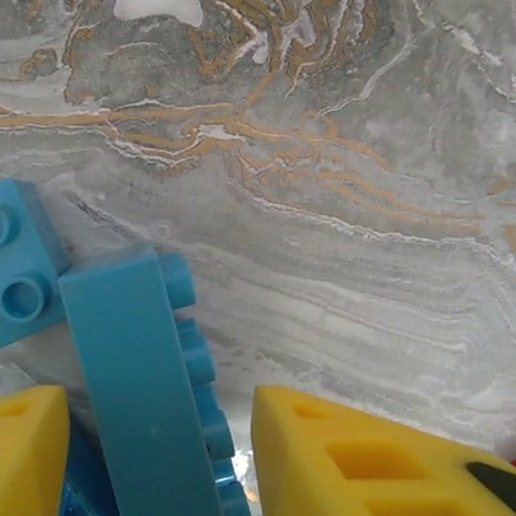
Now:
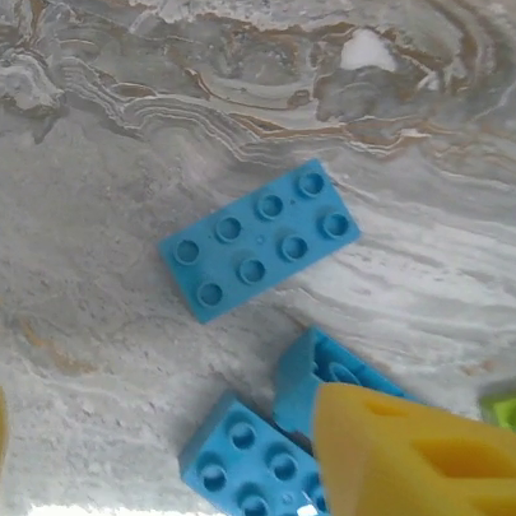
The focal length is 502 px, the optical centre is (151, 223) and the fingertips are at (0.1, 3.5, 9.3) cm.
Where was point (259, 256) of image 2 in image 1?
out of view
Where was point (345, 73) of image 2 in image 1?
[120, 25]
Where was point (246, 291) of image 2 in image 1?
out of view
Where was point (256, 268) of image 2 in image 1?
out of view
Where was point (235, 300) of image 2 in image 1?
out of view
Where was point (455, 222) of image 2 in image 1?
[264, 278]
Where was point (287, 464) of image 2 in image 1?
out of view
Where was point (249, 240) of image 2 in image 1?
out of view
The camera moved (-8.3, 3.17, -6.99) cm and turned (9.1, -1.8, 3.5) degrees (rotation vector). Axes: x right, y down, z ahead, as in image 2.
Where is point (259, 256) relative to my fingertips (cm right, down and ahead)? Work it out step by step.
Same point in image 1: out of view, so can't triangulate
Depth by eye ~ 17.0 cm
Right of the camera = (x - centre x) * depth / focal length = (259 - 151) * 17.0 / 502 = 3.7 cm
Down from the camera = (y - centre y) * depth / focal length = (256 - 223) * 17.0 / 502 = 1.1 cm
From the fingertips = (right, down, depth) - fingertips = (3.7, 1.1, 17.0) - (0.1, 3.5, 9.3) = (3.6, -2.4, 7.7) cm
Between the fingers? no
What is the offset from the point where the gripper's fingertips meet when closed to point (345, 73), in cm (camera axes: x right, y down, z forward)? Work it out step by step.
Same point in image 1: (120, 25)
Lens distortion: small
Without the rotation = (120, 25) rotated by (-9.1, 1.8, -3.5) degrees = (128, 114)
Shift in x = 128 - 345 = -217 px
Pixels from centre = 128 - 151 = -23 px
Depth = (focal length * move right - pixels from centre * move ahead) / shift = (502 * (-8.3) - (-23) * (-6.99)) / (-217) = (-4166.6 - 160.77) / (-217) = -4327.37 / (-217) = 19.9 cm
Right of the camera = (x - centre x) * depth / focal length = (345 - 151) * 19.9 / 502 = 7.7 cm
Down from the camera = (y - centre y) * depth / focal length = (73 - 223) * 19.9 / 502 = -5.9 cm
From the fingertips = (right, down, depth) - fingertips = (7.7, -5.9, 19.9) - (0.1, 3.5, 9.3) = (7.6, -9.4, 10.6) cm
Between the fingers? no
